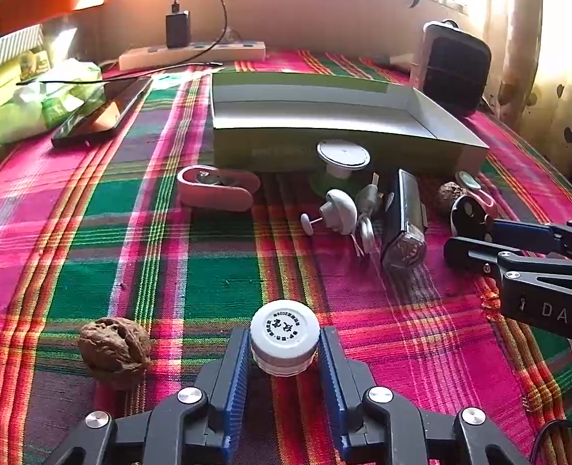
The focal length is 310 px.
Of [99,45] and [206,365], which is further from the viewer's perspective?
[99,45]

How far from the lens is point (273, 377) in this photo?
4.57 inches

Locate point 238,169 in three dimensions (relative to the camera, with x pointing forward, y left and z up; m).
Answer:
(0.204, 0.032, 0.043)

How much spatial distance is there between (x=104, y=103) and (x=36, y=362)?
0.30 meters

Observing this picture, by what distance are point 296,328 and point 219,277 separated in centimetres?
5.4

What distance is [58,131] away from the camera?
23.8 cm

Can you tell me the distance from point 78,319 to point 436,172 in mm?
278

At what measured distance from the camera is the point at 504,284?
109 millimetres

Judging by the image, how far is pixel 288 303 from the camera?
0.398ft

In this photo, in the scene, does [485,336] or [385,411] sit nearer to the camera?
[385,411]

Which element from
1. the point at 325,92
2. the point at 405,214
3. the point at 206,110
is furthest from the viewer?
the point at 325,92

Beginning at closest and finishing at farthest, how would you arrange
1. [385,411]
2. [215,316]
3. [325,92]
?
1. [385,411]
2. [215,316]
3. [325,92]

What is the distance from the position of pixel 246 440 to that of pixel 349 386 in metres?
0.05

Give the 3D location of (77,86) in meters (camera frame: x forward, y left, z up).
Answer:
(0.282, 0.248, 0.182)

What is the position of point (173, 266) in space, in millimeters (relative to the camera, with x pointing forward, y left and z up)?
(152, 58, -17)

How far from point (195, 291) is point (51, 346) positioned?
0.260 feet

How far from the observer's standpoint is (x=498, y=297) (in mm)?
153

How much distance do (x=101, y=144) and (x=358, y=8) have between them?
612 mm

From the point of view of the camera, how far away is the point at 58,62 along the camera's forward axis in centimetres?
38.0

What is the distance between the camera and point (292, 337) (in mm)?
111

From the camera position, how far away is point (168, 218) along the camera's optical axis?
6.96 inches

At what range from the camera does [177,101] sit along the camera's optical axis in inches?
12.22

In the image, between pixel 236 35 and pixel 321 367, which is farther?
pixel 236 35
